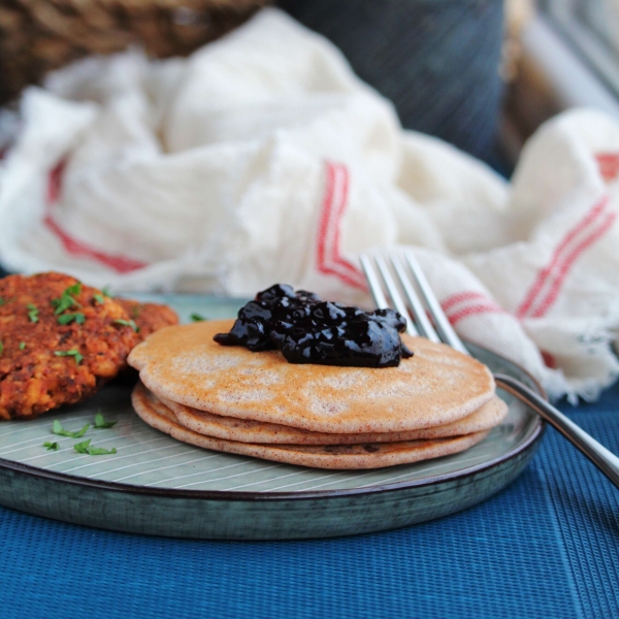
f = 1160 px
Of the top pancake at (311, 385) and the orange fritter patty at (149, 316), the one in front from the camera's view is the top pancake.
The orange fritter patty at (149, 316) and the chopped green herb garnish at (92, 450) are 73 mm apart.
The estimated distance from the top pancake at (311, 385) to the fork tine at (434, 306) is 99 mm.
